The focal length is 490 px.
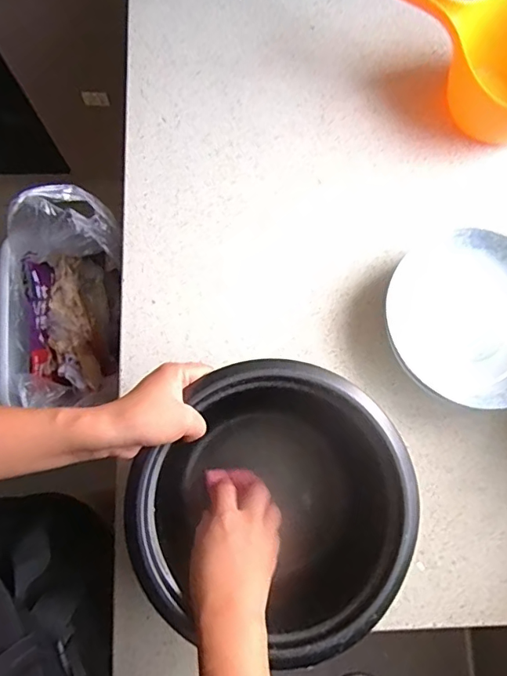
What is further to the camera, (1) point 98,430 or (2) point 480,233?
(2) point 480,233

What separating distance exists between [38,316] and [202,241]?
10.17 inches

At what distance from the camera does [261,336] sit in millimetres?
561

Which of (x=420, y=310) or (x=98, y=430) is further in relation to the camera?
(x=420, y=310)

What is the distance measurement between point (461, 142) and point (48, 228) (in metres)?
0.523

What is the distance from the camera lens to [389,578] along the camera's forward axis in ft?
1.351

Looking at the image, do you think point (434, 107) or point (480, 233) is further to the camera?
point (434, 107)

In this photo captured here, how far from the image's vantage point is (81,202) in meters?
0.604

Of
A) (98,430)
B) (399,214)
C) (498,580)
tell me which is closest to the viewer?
(98,430)

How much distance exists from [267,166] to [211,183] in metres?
0.072

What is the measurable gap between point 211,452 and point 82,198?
34.3 centimetres

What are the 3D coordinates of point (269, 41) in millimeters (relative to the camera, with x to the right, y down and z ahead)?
(21, -386, 640)

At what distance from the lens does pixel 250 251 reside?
582mm

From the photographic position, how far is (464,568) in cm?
52.8

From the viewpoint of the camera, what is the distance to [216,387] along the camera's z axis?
1.428 ft

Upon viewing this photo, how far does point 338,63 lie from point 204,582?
615mm

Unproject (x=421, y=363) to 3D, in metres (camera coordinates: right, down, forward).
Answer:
(0.177, 0.027, 0.522)

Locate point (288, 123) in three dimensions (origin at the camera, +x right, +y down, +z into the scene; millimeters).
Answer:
(44, -267, 613)

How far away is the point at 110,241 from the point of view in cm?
60.2

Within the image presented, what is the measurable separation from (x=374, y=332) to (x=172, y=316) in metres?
0.235

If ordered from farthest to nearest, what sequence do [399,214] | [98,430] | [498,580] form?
[399,214], [498,580], [98,430]

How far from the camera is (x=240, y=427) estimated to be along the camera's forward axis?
21.49 inches

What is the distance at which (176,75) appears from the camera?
0.622 m
